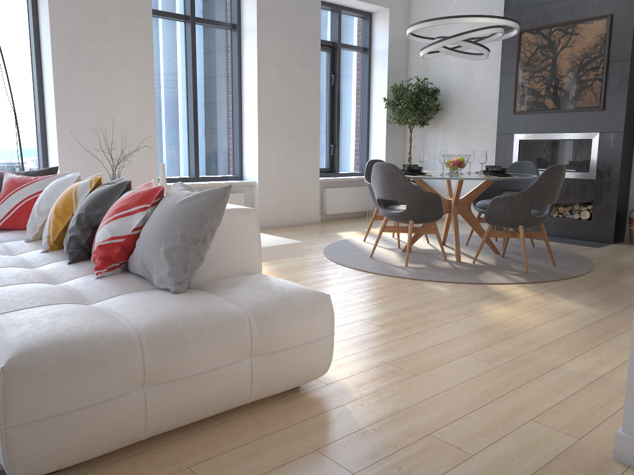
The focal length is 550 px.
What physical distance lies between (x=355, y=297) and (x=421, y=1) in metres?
5.85

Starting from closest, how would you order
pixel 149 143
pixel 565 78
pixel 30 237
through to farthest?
pixel 30 237 < pixel 149 143 < pixel 565 78

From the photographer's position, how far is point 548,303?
3623 millimetres

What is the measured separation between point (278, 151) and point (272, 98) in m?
0.65

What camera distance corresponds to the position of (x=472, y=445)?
1877 mm

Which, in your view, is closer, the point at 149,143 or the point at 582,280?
the point at 582,280

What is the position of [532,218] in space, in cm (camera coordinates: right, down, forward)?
(176, -15, 449)

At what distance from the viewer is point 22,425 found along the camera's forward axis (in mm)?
1524

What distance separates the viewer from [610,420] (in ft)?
6.74

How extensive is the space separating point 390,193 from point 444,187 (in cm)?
349

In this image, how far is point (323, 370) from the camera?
2290 mm

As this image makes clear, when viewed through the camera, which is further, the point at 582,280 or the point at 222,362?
the point at 582,280

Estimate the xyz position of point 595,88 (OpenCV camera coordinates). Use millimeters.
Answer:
(3024, -1625, 5966)

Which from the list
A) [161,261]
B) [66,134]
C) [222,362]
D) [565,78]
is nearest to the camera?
[222,362]

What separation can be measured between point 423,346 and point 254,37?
490 cm

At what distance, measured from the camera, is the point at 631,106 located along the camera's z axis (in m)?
5.86

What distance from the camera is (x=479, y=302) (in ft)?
11.9

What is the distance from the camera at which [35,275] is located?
2465 mm

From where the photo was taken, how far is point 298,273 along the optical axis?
4468 mm

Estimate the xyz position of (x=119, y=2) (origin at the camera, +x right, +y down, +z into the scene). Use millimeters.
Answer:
(-1945, -2324, 5417)

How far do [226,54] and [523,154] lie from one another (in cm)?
384

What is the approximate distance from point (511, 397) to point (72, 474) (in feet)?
5.39
